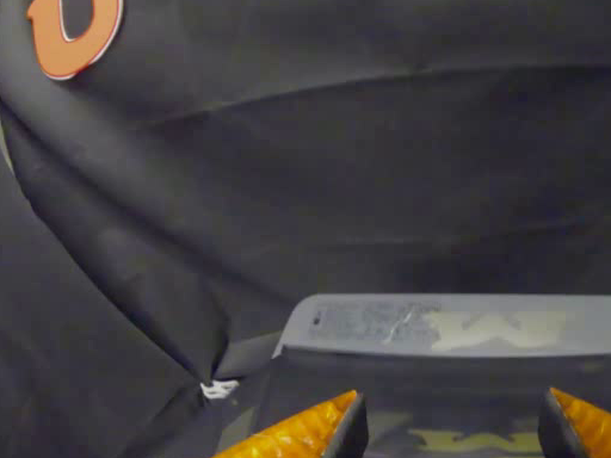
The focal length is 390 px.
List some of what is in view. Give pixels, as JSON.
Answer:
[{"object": "lighter grey band", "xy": [470, 326]}]

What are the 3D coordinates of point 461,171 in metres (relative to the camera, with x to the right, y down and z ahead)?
(0.224, -0.101, 0.528)

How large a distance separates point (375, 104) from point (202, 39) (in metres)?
0.280

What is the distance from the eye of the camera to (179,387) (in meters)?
1.035

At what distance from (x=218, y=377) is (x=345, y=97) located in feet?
3.226

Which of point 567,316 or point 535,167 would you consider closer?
point 567,316

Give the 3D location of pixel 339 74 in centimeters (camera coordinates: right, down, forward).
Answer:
(2.8, -22.9, 46.7)

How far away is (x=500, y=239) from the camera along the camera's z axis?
600 mm

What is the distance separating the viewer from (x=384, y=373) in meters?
0.272

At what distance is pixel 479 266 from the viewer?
65.8 cm

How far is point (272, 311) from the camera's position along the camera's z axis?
2.980ft

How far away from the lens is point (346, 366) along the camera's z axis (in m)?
0.289

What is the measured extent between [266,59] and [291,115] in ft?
0.337

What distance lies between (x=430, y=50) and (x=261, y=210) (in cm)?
40.5

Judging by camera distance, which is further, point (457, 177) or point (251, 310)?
point (251, 310)

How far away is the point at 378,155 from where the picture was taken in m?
0.545

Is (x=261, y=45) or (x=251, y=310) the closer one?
(x=261, y=45)

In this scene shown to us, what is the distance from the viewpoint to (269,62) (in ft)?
1.561
